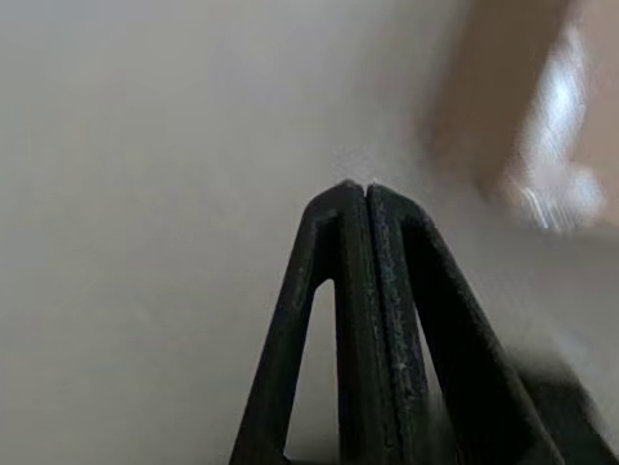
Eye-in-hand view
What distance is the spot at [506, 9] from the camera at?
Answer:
557 millimeters
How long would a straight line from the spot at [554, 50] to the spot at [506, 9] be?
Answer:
83 millimeters
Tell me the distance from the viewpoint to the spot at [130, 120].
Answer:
602 millimeters
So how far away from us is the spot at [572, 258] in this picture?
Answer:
697 millimeters
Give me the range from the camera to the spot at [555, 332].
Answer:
717 millimeters
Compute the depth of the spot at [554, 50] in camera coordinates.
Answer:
487 millimeters
